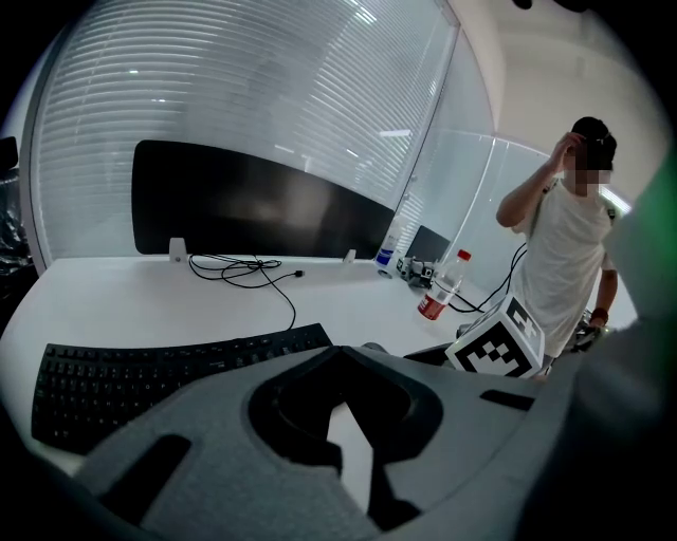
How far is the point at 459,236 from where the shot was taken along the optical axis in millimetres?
1465

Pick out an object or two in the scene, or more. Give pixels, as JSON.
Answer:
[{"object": "person", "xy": [561, 254]}, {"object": "keyboard", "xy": [160, 370]}]

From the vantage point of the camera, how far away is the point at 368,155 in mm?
465

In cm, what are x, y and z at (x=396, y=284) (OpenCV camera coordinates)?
(22.1, 5.7, 60.1)

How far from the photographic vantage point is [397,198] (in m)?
0.65

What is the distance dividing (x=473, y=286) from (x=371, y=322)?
147.2cm

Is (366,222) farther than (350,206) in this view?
Yes

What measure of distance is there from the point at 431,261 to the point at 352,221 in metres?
1.04

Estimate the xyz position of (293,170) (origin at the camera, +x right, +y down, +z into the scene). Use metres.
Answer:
(-0.108, -0.236, 0.334)

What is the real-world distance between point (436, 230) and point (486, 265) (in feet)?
2.82

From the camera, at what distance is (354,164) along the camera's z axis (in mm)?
457

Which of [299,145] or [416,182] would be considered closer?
[299,145]

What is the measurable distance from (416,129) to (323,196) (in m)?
0.54

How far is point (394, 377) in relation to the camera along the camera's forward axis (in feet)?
0.20

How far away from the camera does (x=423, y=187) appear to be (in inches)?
28.08

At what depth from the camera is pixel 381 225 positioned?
2.051ft

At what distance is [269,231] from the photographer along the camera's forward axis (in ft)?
1.26

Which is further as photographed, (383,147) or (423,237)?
(423,237)
